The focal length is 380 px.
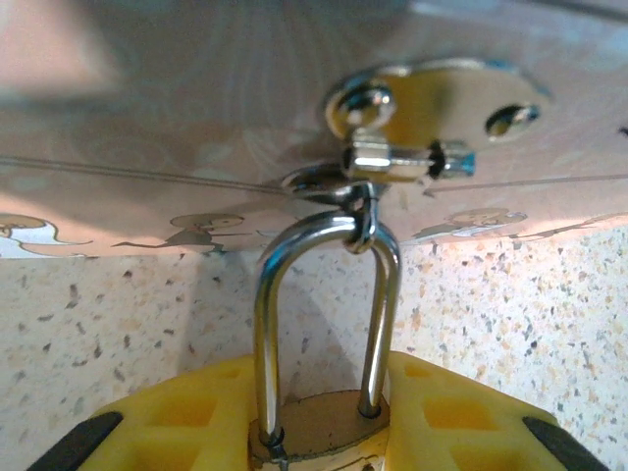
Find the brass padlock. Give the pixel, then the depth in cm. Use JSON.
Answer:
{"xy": [316, 430], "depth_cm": 7.6}

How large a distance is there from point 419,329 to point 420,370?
0.117 feet

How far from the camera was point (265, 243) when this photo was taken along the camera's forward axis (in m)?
0.098

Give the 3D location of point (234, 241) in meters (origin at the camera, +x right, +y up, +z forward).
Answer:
(-0.020, -0.002, 0.094)

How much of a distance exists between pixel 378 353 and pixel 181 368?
49mm

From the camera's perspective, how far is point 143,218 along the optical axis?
7.2cm

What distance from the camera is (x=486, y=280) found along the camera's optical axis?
12.5 cm

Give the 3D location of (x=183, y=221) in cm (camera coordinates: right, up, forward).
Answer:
(-2.6, 0.3, 7.5)

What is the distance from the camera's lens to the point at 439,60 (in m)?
0.036

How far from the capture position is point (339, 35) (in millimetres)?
33

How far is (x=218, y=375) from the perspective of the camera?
0.254 feet

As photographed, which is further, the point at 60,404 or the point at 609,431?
the point at 609,431

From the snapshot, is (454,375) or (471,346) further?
(471,346)

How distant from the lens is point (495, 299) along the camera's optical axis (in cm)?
12.4

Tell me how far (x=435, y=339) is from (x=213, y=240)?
0.233 ft

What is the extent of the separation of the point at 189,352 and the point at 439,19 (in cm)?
8.8

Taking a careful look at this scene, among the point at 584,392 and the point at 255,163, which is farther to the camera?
the point at 584,392

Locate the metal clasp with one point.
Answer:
(432, 109)

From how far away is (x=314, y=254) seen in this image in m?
0.110
